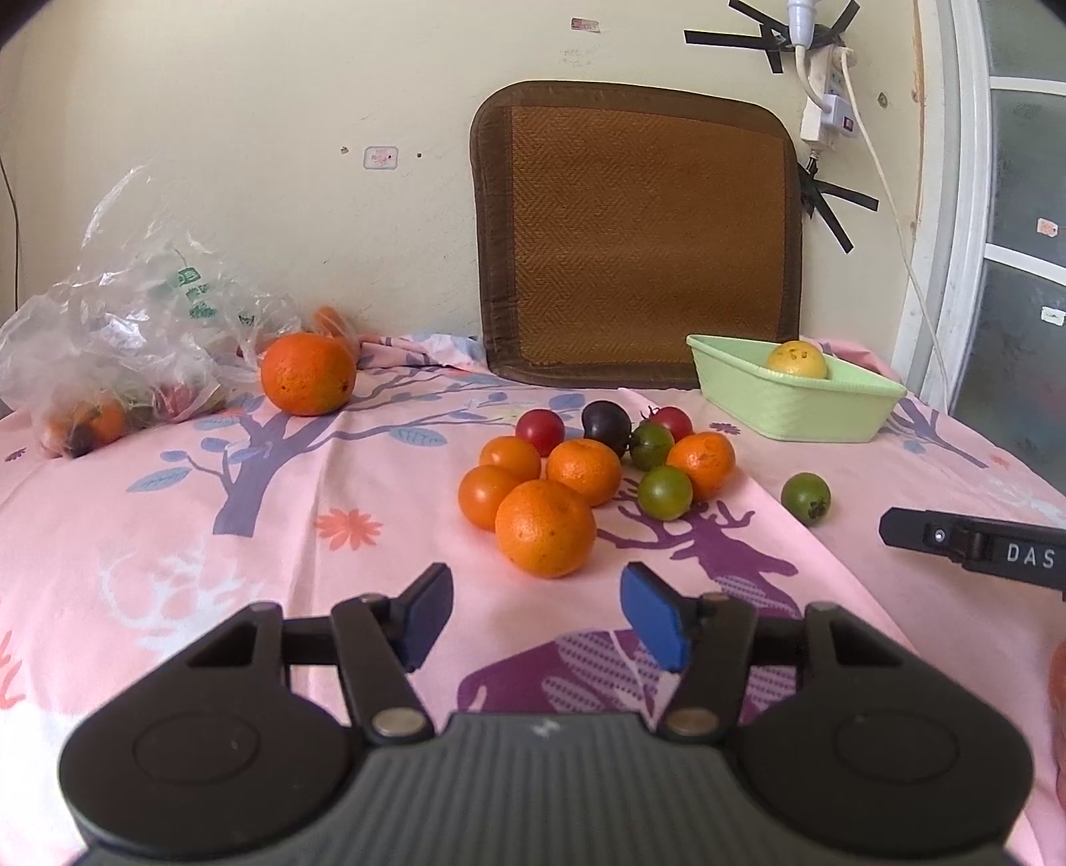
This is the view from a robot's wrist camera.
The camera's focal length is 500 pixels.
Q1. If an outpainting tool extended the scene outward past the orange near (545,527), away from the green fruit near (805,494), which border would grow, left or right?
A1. left

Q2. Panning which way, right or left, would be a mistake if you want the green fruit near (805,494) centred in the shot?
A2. left

